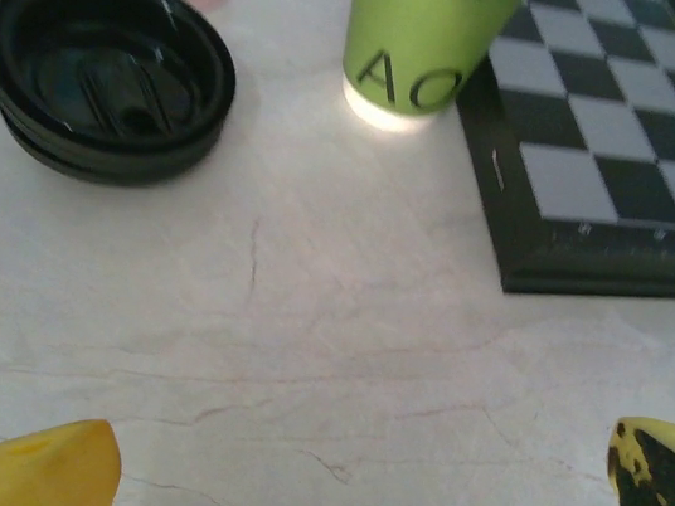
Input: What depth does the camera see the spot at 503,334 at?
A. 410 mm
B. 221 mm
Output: B. 221 mm
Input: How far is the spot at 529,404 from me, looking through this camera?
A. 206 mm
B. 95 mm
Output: A. 206 mm
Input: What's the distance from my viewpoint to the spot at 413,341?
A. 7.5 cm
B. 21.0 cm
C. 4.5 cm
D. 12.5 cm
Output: B. 21.0 cm
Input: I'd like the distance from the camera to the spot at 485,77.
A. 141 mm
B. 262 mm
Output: B. 262 mm
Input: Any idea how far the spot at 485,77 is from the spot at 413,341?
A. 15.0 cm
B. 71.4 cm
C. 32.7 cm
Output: A. 15.0 cm
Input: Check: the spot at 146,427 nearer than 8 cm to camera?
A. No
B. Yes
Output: A. No
